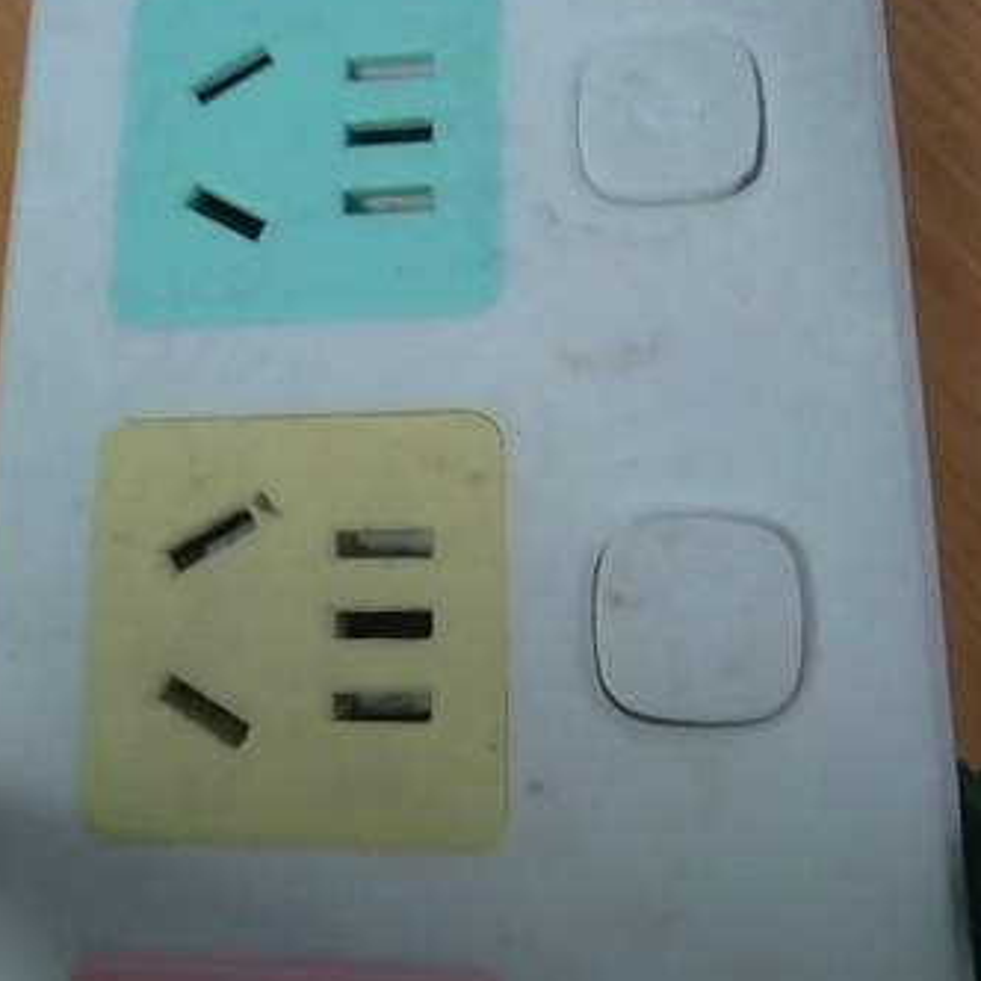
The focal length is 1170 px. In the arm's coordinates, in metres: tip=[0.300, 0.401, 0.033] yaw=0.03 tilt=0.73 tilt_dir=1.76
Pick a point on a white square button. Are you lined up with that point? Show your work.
White square button: pixel (698, 619)
Where the gripper would land, going straight down: (401, 834)
Gap right in the picture ≈ 0.023 m
Gap up in the picture ≈ 0.015 m
Picture right, in the arm's axes = (cos(yaw), sin(yaw)) = (cos(0.03), sin(0.03)) = (1.000, 0.030)
Picture up, in the arm's axes = (-sin(yaw), cos(yaw)) = (-0.030, 1.000)
Move = gap right × picture right + gap up × picture up = 0.023 × (1.000, 0.030) + 0.015 × (-0.030, 1.000) = (0.023, 0.016) m
Target = tip + move = (0.300, 0.401) + (0.023, 0.016) = (0.323, 0.417) m
Length of the move = √(0.023² + 0.016²) = 0.028 m
Lined up (within 0.02 m)? 0.028 ≥ 0.02, so no
